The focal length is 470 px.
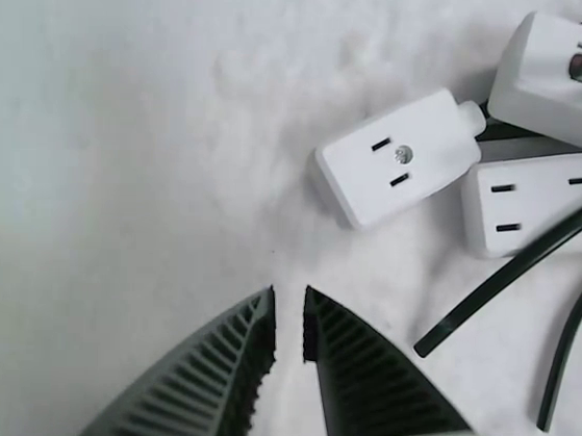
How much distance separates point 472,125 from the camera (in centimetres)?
13.0

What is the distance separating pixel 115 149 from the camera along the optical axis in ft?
0.536

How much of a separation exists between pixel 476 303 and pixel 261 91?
0.301 feet

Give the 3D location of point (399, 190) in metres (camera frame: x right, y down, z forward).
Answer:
(0.028, -0.007, 0.123)

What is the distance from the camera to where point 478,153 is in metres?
0.127

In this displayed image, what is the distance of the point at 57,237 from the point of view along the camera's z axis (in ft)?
0.548

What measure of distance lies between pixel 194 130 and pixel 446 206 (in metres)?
0.085

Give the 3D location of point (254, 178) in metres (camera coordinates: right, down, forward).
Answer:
(-0.012, -0.013, 0.156)

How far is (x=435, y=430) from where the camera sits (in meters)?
0.084

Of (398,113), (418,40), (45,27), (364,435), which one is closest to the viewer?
(364,435)

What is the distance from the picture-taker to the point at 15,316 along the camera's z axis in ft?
0.556

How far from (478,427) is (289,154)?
102mm

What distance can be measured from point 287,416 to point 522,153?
11.0 cm

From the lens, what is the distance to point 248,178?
6.14 inches

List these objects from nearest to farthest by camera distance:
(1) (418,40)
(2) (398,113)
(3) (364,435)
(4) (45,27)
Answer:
(3) (364,435), (2) (398,113), (1) (418,40), (4) (45,27)

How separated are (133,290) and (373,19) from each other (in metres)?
0.119

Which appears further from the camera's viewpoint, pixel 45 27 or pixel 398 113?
pixel 45 27

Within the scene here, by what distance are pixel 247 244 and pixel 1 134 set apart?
9.8 cm

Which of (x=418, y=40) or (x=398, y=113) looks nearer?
(x=398, y=113)

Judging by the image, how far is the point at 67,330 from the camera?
0.545 ft

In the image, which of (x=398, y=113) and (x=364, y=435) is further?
(x=398, y=113)

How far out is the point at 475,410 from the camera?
0.146m

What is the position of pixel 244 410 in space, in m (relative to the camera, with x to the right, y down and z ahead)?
(-0.009, 0.039, 0.096)
